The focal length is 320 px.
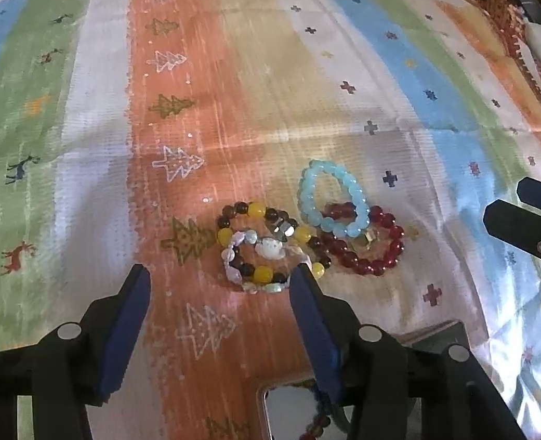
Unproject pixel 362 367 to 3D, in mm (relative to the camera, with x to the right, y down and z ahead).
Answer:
(25, 39, 75)

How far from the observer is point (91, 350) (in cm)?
6.9

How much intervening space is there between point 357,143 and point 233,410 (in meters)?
0.256

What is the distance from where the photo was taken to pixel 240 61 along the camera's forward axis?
1.045 ft

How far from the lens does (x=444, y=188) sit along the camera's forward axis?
0.306 m

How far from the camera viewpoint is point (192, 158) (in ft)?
0.851

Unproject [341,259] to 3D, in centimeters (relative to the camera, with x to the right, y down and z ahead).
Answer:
(5.8, 3.2, 25.3)

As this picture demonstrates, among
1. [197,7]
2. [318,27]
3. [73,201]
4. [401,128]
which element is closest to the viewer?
[73,201]

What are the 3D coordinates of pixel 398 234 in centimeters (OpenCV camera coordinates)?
(11.4, 1.4, 26.7)

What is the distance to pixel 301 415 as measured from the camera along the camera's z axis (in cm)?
19.5

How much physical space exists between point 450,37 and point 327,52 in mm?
355

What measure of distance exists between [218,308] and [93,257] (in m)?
0.098

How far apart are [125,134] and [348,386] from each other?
26.2 cm

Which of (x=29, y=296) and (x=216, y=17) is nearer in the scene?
(x=29, y=296)

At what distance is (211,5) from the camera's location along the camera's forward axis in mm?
355

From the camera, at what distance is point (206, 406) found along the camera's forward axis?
186 mm

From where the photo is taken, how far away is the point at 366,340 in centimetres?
8.0

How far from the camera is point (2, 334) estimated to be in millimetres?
163

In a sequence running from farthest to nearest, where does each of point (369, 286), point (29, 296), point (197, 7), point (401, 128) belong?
point (197, 7), point (401, 128), point (369, 286), point (29, 296)

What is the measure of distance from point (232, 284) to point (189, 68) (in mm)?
225

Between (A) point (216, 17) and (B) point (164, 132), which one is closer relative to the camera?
(B) point (164, 132)

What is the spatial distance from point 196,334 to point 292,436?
0.102 m
